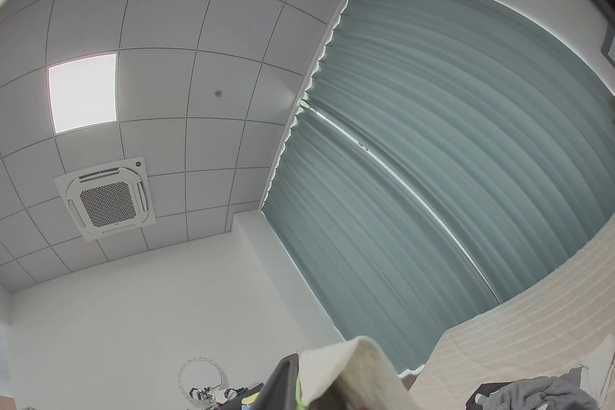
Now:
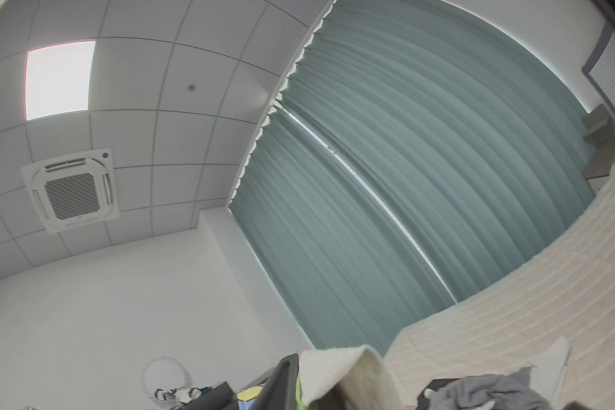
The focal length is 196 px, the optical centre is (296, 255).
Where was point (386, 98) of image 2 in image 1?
[416, 89]
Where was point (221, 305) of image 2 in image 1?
[257, 306]
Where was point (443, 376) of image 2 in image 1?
[492, 380]
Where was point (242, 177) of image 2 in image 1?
[274, 179]
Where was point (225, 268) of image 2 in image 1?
[261, 270]
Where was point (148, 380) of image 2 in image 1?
[184, 380]
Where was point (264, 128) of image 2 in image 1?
[292, 129]
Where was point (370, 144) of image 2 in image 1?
[404, 138]
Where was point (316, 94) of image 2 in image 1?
[343, 91]
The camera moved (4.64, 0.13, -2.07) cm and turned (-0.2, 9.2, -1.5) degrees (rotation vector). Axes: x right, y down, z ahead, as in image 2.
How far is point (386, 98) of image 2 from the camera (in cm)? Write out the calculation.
In image 1: (416, 89)
Lens distortion: too large to triangulate
Depth ≈ 113.5 cm
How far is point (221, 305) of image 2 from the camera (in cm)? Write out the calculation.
In image 1: (257, 306)
Lens distortion: small
Without the rotation = (257, 306) rotated by (0.2, -9.2, 1.5) degrees = (222, 306)
Disparity in x = 222 - 221 = 1 px, too small to triangulate
Depth ≈ 242.5 cm
